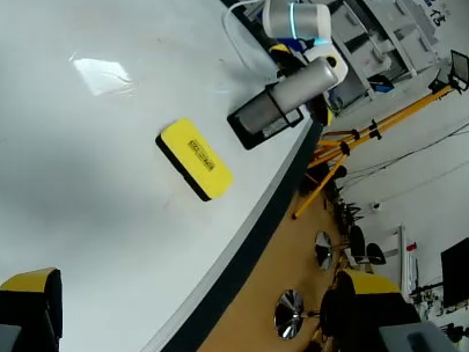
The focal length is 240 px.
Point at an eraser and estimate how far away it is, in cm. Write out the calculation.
Location: (197, 159)
Endpoints: (168, 125), (223, 194)
Span in pixels = √((223 - 168)² + (194 - 125)²) = 88 px
Actual span ≈ 11.3 cm
Depth = focal length · actual span / span in pixels = 240 · 11.3 / 88 = 30.8 cm
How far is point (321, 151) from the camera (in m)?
1.904
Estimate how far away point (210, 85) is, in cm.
43.7
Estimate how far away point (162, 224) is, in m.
0.274
